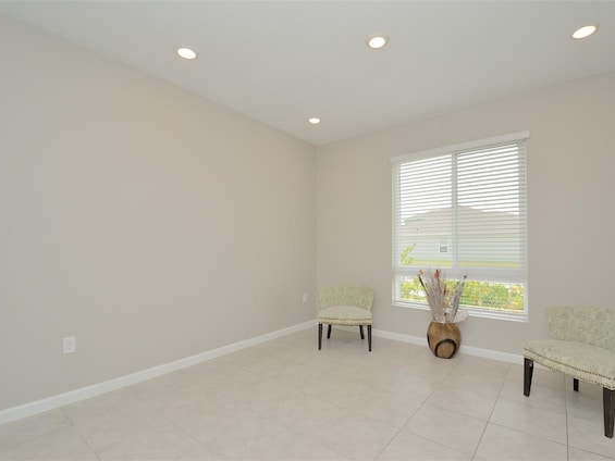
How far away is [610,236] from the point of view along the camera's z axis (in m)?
2.64

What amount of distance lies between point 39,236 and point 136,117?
1239 mm

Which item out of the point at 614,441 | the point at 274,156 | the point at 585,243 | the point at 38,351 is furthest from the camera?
the point at 274,156

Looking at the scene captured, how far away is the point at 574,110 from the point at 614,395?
2.42m

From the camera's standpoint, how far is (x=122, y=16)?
222 centimetres

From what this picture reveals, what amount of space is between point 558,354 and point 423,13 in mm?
2547

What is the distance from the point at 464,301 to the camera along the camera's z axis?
347cm

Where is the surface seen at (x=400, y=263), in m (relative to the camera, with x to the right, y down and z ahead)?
(1.21, 0.43, 4.01)

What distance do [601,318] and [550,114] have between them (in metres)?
1.91

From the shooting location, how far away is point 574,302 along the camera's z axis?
9.17 ft

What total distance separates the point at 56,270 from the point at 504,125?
13.9 ft

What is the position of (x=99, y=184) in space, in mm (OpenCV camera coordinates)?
(-1691, -378, 2641)

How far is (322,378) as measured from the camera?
2.81m

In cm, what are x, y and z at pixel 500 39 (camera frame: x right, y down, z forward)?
(146, -144, 229)

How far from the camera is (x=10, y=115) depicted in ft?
7.36

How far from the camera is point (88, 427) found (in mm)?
2119

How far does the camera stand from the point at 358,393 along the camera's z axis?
2522 millimetres

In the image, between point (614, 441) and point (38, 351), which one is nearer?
point (614, 441)

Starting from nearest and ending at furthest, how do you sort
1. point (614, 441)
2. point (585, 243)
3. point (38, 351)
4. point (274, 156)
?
point (614, 441) → point (38, 351) → point (585, 243) → point (274, 156)

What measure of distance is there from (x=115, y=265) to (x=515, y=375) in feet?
12.1

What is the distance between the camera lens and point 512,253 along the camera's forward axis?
317 centimetres

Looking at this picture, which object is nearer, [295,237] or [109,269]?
[109,269]
